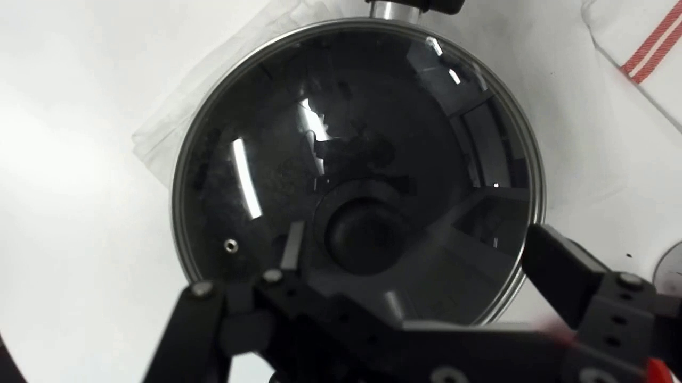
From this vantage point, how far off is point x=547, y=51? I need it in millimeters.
350

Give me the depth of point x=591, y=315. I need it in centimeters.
9.4

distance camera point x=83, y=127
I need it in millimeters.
358

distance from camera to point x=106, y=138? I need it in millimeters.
359

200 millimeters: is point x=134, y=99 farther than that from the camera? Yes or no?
Yes.

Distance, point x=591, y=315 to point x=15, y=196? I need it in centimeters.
46.7

